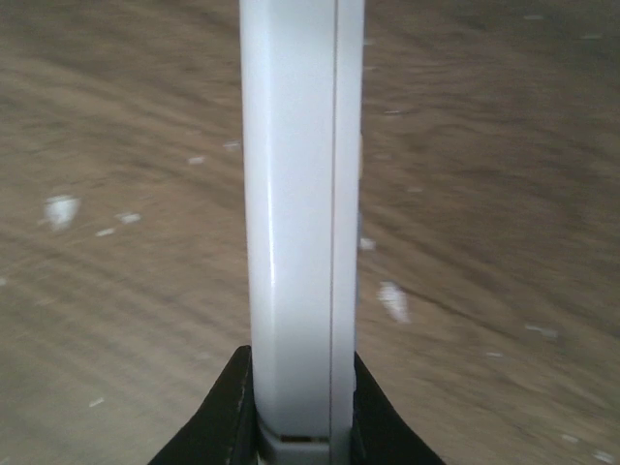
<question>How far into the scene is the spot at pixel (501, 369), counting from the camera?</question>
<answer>19.7 centimetres.</answer>
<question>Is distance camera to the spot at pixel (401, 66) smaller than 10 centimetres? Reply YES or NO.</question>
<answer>NO.</answer>
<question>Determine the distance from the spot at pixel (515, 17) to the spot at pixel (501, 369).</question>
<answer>19.8 centimetres.</answer>
